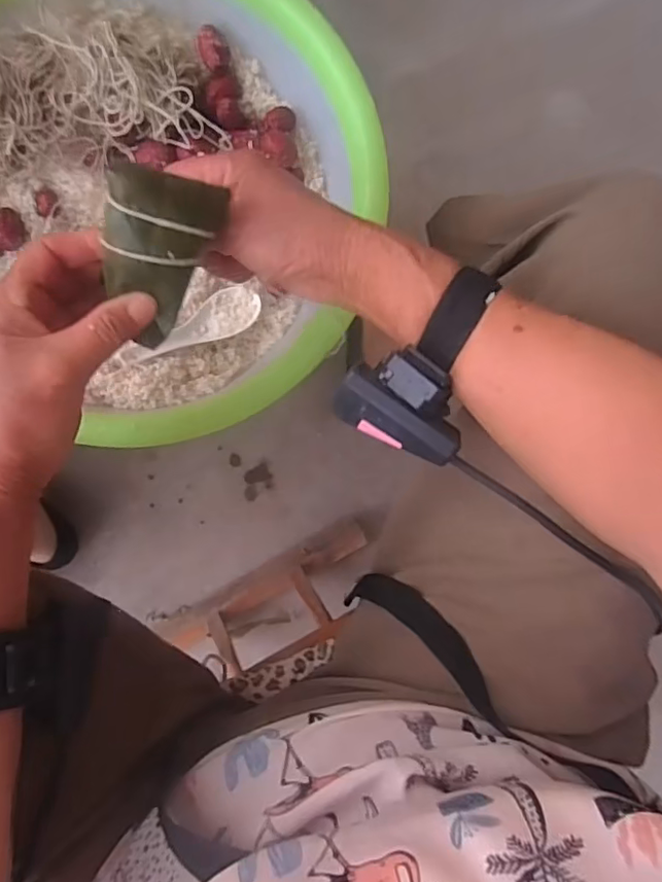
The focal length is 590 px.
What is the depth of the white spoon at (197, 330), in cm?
47.5
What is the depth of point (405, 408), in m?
0.302
